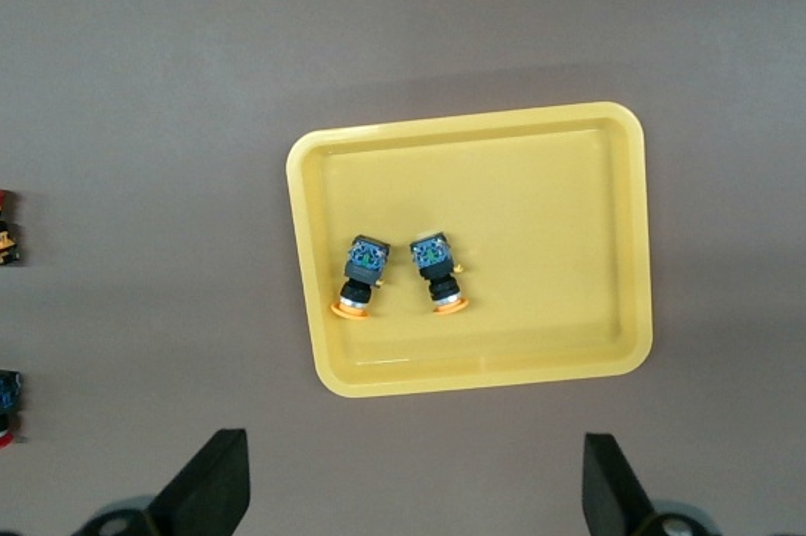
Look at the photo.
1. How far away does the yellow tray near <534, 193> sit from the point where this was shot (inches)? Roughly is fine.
22
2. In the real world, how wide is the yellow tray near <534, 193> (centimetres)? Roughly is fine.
33
